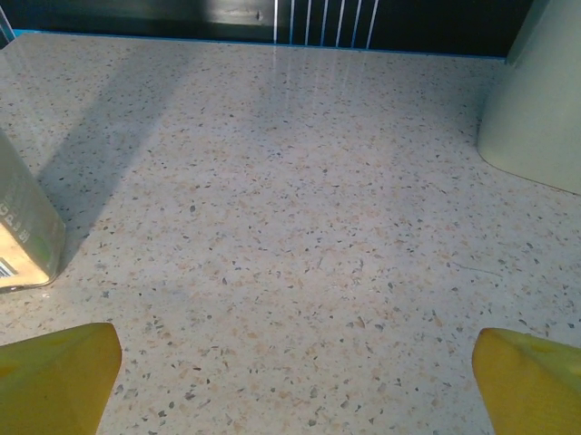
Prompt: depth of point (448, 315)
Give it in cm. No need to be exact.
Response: 18 cm

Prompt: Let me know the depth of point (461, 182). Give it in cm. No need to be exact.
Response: 25 cm

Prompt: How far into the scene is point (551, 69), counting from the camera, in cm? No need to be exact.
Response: 21 cm

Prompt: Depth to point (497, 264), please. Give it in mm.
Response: 208 mm

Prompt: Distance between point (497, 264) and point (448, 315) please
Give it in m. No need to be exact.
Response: 0.05 m

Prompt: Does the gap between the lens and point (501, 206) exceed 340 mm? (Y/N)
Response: N

